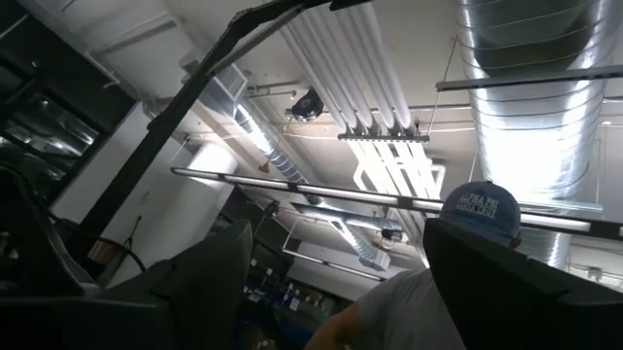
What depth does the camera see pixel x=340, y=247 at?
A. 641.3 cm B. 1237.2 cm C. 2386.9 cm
A. 641.3 cm
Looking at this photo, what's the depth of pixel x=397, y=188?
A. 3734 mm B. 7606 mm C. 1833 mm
A. 3734 mm
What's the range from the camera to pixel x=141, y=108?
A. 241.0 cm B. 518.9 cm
B. 518.9 cm
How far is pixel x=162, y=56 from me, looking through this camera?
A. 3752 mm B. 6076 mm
A. 3752 mm
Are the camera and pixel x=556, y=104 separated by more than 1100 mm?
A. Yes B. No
A. Yes
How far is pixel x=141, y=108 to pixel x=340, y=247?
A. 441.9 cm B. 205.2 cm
A. 441.9 cm
